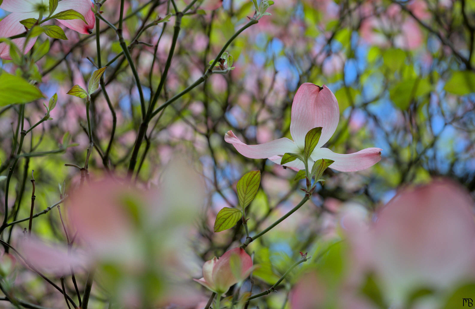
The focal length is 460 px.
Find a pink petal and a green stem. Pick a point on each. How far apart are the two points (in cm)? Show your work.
Pink petal: pixel (261, 148), depth: about 22.5 cm
Green stem: pixel (276, 222), depth: about 21.3 cm
Difference in the image plane: about 3.5 cm
Depth difference = 22.5 - 21.3 = 1.2 cm
Distance = sqrt(difference in the image plane^2 + depth difference^2) = sqrt(3.5^2 + 1.2^2) = 3.7 cm
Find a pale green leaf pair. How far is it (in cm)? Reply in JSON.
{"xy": [244, 200], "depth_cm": 22.5}
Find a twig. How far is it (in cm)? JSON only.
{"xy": [32, 205], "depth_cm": 26.3}
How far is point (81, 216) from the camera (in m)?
0.126
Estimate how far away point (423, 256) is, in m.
0.131
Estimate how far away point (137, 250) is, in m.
0.129
